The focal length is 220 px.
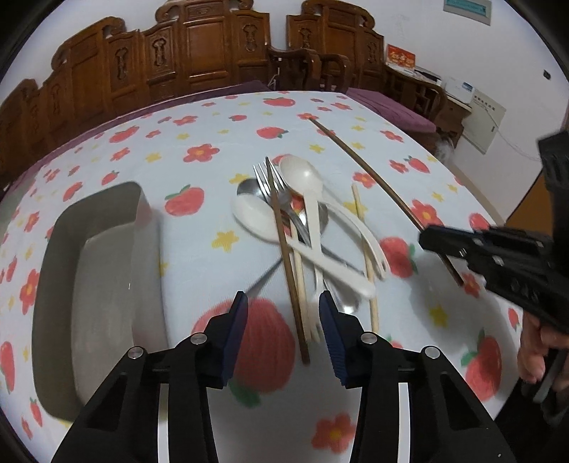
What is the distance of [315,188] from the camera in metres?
0.240

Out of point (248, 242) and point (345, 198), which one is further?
point (345, 198)

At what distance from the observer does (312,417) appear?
0.117m

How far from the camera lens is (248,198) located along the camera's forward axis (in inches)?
8.44

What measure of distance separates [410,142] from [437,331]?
405 mm

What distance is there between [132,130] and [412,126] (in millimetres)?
1078

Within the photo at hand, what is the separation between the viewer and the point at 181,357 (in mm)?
65

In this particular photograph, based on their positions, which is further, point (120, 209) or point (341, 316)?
point (120, 209)

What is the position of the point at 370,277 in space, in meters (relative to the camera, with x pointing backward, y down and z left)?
(-0.187, 0.032, -0.079)

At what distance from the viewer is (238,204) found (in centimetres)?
21.4

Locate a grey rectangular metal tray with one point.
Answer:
[95, 270]

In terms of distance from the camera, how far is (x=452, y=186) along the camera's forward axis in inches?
12.00

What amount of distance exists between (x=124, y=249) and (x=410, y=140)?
55.1cm

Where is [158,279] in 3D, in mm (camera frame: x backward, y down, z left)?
(-163, 32, 108)

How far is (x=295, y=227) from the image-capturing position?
0.205 metres

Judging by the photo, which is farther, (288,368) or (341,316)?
(288,368)

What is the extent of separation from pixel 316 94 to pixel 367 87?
37.56 inches

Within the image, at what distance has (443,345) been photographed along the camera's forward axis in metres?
0.147
